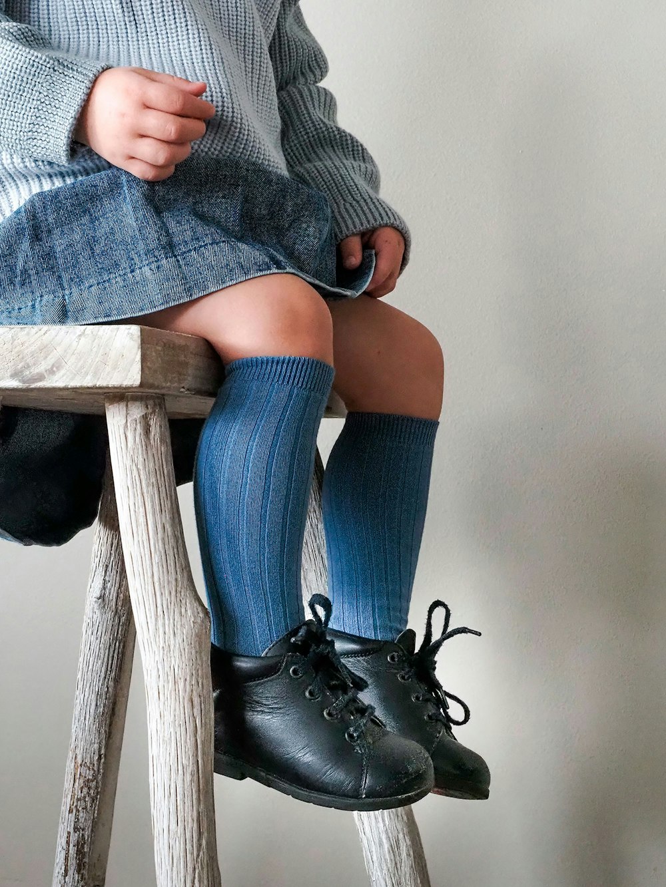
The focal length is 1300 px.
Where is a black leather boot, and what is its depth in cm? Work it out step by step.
Position in the image: (310, 726)
Opposite edges: (210, 653), (417, 800)
Apparent size = √((417 − 210)² + (800 − 653)²) = 254 px
True size ≈ 15.1 cm
Distance from the camera = focal length × true size / apparent size = 1300 × 15.1 / 254 = 77.3 cm
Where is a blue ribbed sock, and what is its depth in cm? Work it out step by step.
Position in the image: (257, 497)
Opposite edges: (241, 651), (270, 356)
Apparent size = √((270 − 241)² + (651 − 356)²) = 296 px
True size ≈ 17.9 cm
Distance from the camera = focal length × true size / apparent size = 1300 × 17.9 / 296 = 78.6 cm
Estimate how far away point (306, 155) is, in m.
1.007
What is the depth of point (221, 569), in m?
0.783
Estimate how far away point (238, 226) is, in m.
0.841
